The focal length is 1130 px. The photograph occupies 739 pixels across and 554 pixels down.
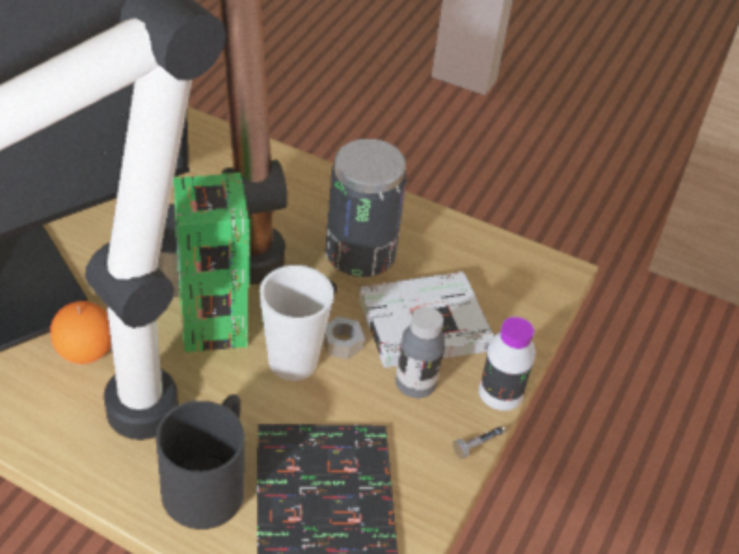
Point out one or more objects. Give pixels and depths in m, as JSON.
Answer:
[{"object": "cup", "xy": [295, 335], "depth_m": 1.115}, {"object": "bottle", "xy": [421, 354], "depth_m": 1.129}, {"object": "nut", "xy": [345, 329], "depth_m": 1.222}]

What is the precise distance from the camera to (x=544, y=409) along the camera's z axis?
2142mm

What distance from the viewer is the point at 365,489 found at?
1090mm

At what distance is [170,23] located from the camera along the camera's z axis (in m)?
0.808

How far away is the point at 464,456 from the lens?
3.691 feet

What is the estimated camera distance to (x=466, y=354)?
1.224 m

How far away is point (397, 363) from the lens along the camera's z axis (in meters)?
1.203

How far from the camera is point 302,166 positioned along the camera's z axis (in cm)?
140.9
